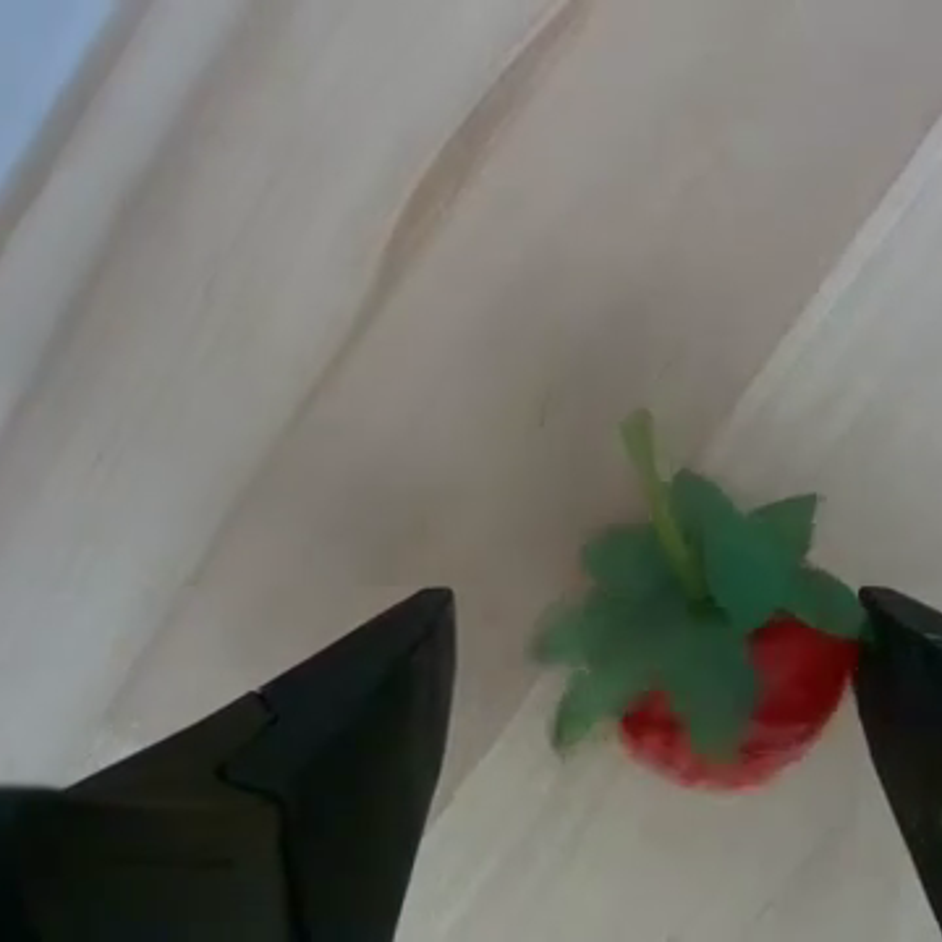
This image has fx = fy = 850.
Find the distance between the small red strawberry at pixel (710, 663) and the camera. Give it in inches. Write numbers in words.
Four inches.
